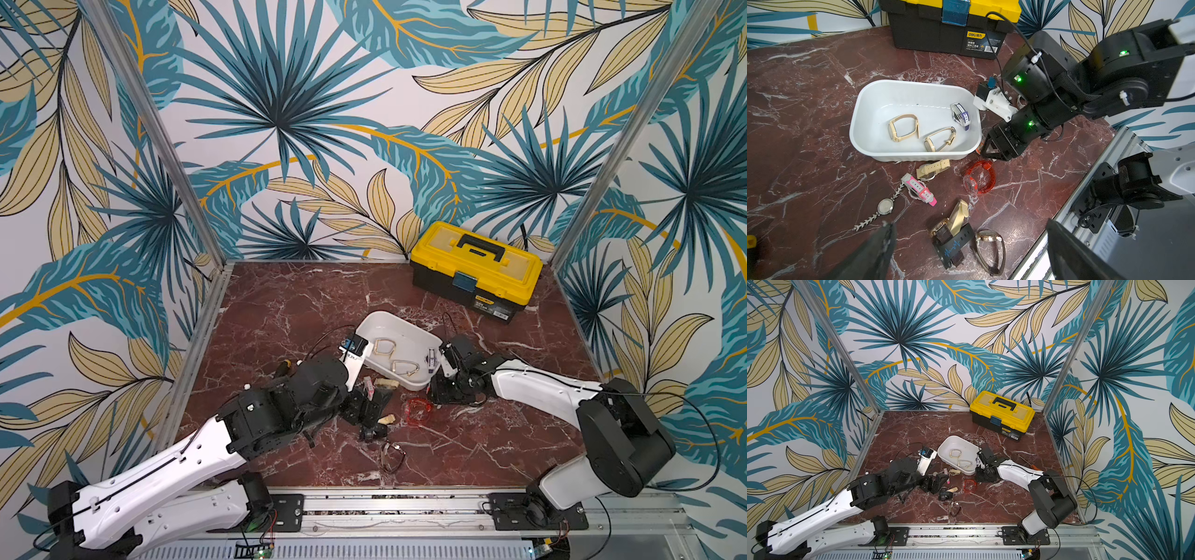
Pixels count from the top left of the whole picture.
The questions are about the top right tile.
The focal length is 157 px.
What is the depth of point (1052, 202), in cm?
37.9
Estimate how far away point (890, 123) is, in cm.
34.6
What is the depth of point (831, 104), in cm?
35.3
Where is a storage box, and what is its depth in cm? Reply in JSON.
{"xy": [914, 85], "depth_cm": 35.4}
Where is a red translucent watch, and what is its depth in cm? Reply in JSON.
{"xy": [981, 177], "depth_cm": 36.5}
